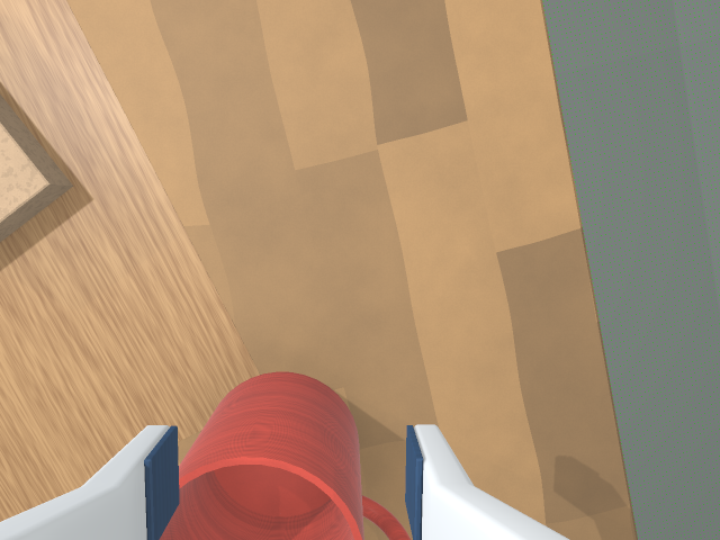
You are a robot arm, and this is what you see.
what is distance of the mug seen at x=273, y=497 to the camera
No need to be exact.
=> 33 cm
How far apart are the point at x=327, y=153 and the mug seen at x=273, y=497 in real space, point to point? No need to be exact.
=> 20 cm
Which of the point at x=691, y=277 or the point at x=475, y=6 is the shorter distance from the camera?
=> the point at x=475, y=6
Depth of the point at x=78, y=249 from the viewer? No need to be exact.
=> 31 cm
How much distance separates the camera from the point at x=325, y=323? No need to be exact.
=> 32 cm
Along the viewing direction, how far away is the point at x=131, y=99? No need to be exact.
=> 30 cm
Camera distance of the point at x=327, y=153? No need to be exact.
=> 31 cm
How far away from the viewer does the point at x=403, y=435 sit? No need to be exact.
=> 33 cm
